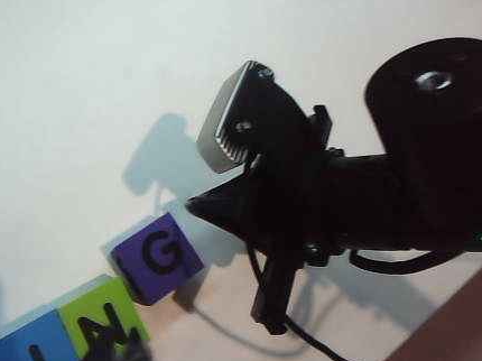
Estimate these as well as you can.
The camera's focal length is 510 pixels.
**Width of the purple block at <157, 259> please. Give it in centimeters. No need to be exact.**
Looks like 5 centimeters.

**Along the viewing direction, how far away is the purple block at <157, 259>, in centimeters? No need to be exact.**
It's roughly 38 centimeters from the lens.

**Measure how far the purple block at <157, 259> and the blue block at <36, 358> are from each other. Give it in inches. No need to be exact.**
Roughly 4 inches.

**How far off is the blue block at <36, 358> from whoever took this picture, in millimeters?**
I'd say 347 millimeters.

